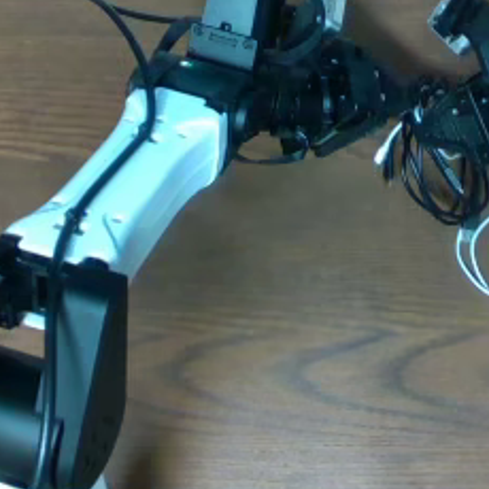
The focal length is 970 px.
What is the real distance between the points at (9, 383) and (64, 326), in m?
0.054
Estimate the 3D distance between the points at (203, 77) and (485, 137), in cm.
22.6
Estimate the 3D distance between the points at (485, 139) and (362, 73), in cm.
11.2
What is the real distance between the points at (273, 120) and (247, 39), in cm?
7.9
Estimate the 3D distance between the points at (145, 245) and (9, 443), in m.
0.134
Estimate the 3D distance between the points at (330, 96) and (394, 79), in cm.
7.4
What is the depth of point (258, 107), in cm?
67.2
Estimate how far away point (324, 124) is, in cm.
76.9
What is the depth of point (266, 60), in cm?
74.6
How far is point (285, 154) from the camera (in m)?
0.815
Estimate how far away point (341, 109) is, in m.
0.758
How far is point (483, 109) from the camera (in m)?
0.736
